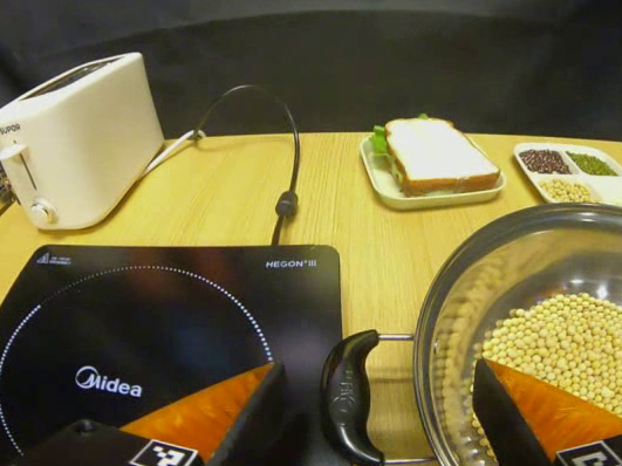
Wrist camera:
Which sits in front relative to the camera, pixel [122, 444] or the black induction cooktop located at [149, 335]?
Pixel [122, 444].

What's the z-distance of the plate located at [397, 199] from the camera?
13.2 in.

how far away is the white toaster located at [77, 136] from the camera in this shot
12.3 in.

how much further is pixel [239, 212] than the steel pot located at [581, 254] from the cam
6.1 in.

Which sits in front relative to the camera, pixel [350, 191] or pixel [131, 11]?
Pixel [350, 191].

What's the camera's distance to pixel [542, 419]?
3.5 in.

